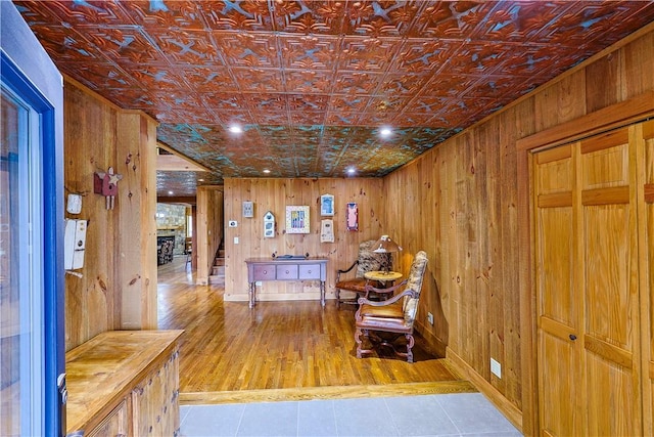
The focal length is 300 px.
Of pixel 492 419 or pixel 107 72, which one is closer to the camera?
pixel 107 72

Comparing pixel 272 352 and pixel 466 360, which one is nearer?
pixel 466 360

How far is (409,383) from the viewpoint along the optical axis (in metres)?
2.76

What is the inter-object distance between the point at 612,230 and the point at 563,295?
0.50 m

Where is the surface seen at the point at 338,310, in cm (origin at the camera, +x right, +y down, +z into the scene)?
(21, 162, 522)

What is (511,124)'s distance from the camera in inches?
87.4

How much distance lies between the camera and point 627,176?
1.44 m

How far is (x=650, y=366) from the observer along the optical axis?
4.39 feet

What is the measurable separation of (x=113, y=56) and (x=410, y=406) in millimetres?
3065

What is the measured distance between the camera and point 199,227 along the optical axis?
7.28 metres

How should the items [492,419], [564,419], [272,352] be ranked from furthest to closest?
1. [272,352]
2. [492,419]
3. [564,419]

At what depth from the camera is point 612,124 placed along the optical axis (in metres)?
1.49

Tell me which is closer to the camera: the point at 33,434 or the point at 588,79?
the point at 33,434

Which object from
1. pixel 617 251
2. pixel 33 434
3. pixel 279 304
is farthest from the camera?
pixel 279 304

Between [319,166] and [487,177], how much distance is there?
8.95 ft

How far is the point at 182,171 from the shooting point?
5367mm

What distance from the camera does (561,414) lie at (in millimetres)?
1825

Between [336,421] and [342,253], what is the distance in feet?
12.9

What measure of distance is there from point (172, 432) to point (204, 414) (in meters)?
0.39

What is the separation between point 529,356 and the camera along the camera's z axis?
79.7 inches

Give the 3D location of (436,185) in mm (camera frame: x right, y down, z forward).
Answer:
(1314, -391, 3543)

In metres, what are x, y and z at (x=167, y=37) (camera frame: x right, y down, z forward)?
(-0.72, -0.82, 1.34)

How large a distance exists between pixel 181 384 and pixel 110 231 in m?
1.61
